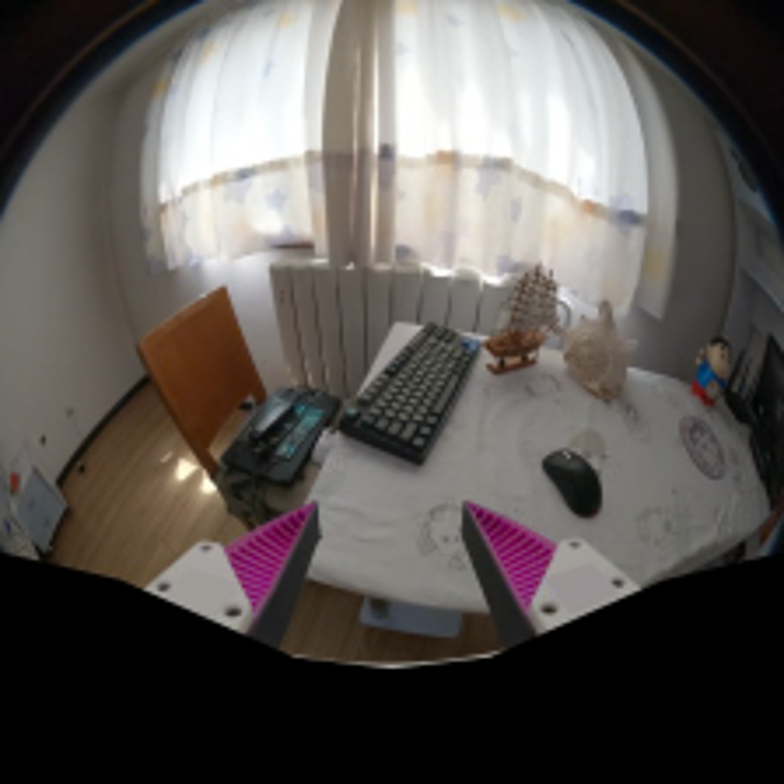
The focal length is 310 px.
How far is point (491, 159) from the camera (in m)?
0.588
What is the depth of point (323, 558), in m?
0.310
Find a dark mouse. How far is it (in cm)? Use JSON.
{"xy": [572, 481], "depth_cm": 36.9}
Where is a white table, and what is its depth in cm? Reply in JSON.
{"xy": [421, 509], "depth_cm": 36.8}
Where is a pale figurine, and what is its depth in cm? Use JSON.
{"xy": [596, 351], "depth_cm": 55.2}
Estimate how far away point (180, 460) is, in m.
1.262
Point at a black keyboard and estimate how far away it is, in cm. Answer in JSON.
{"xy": [411, 390], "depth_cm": 49.9}
